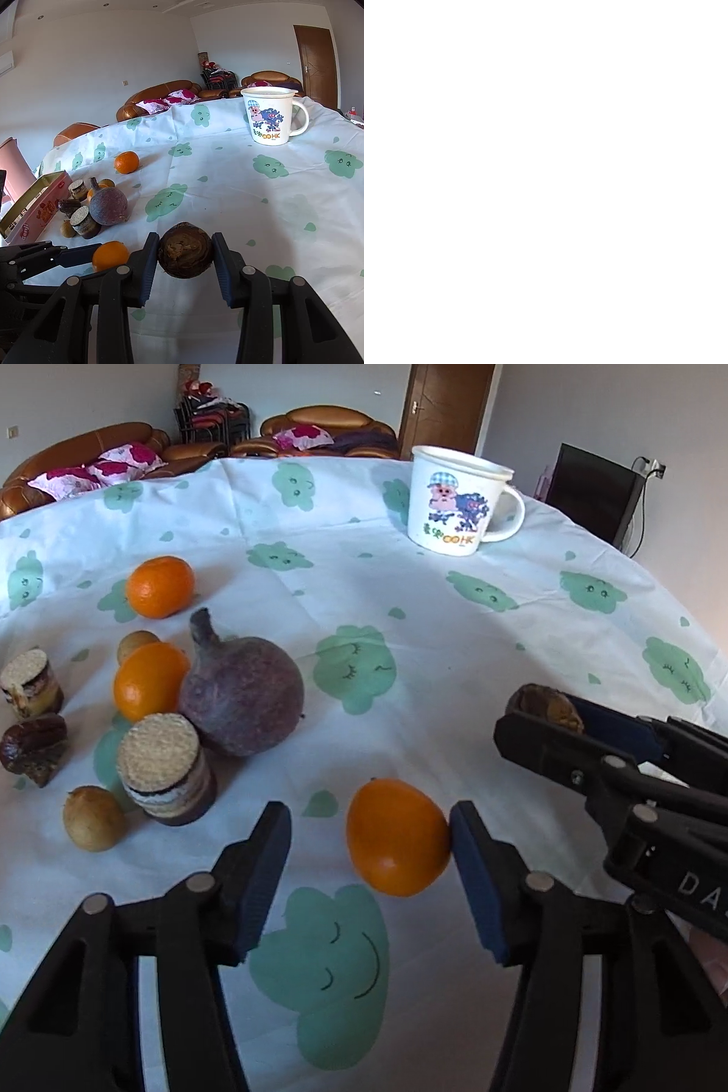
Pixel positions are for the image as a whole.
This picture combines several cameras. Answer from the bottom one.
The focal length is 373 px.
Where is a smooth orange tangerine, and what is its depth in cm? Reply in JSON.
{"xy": [397, 837], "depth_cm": 9.9}
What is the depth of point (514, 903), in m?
0.068
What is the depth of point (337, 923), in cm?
11.1
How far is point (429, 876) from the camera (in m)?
0.102
